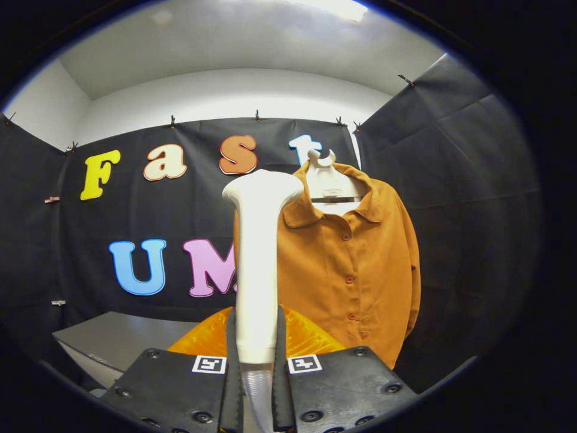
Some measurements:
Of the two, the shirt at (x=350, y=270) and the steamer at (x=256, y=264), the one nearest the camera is the steamer.
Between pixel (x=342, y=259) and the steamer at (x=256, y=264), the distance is 29.7 centimetres.
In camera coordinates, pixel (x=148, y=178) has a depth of 79.4 centimetres.
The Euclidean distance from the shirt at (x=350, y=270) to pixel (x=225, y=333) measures 33.7 centimetres.
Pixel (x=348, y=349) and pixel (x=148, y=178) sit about 107.1 centimetres from each other.
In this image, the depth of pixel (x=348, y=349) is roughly 6.6 centimetres.
